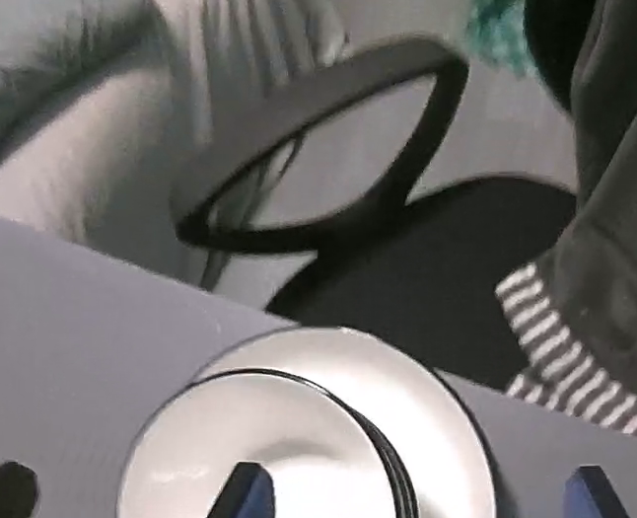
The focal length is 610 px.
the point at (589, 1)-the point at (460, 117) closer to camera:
The point at (589, 1).
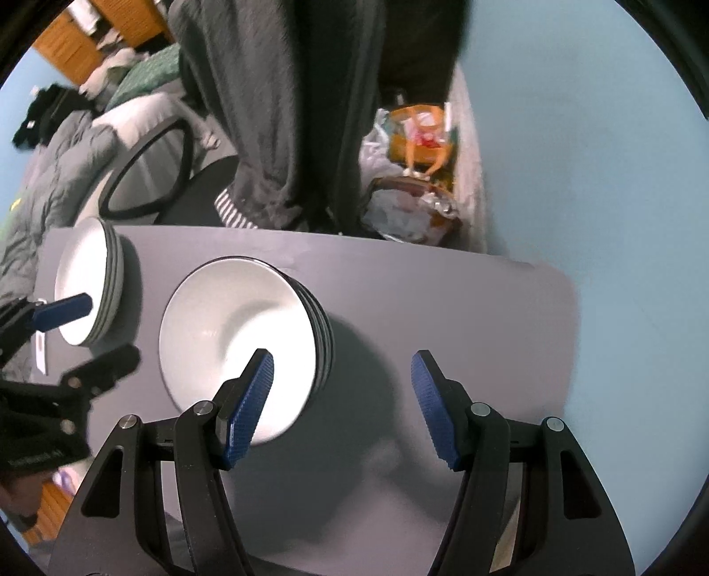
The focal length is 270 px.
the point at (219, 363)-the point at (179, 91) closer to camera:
The point at (219, 363).
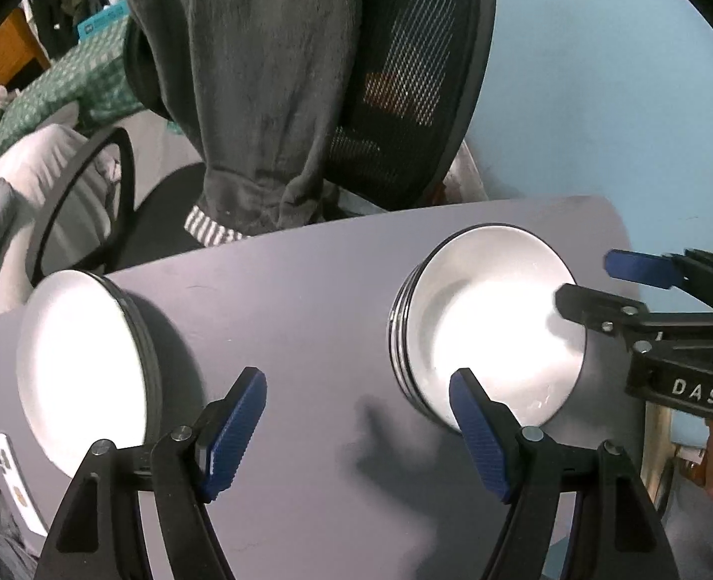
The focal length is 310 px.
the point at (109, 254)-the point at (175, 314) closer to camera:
The point at (175, 314).
